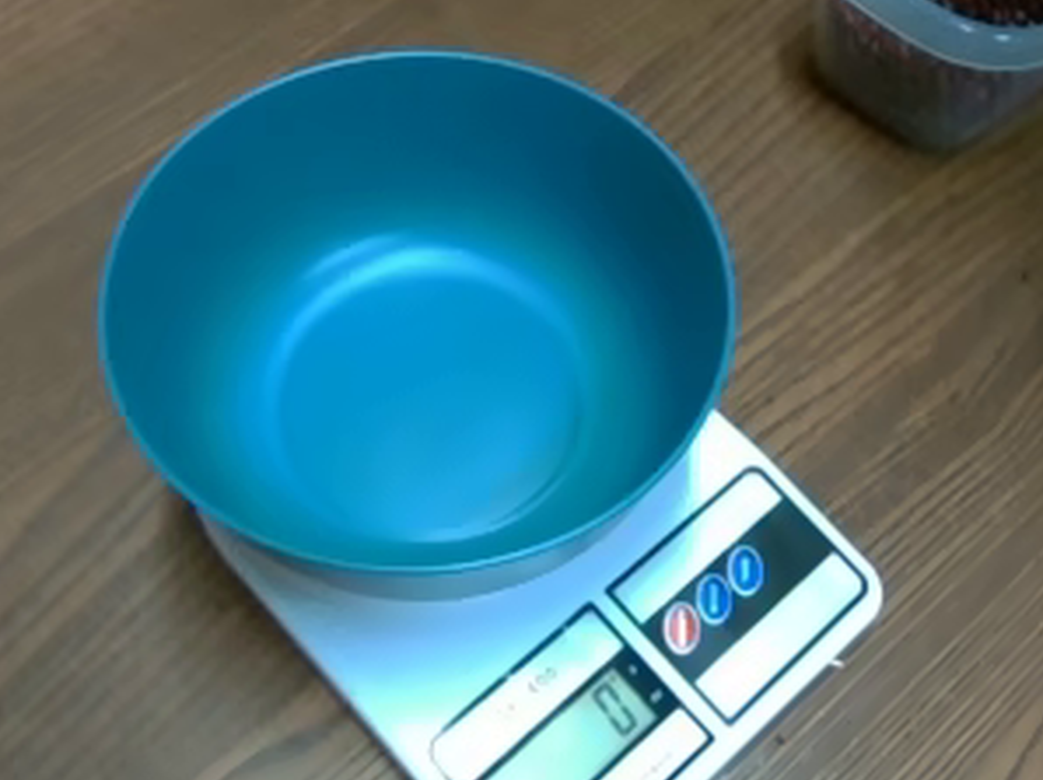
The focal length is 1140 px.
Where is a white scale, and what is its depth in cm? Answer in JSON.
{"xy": [561, 697], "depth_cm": 33.8}
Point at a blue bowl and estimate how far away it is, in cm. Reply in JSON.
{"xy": [421, 288], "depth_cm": 37.4}
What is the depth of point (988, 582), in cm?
38.5
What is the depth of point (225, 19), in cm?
48.4
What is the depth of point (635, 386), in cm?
35.3
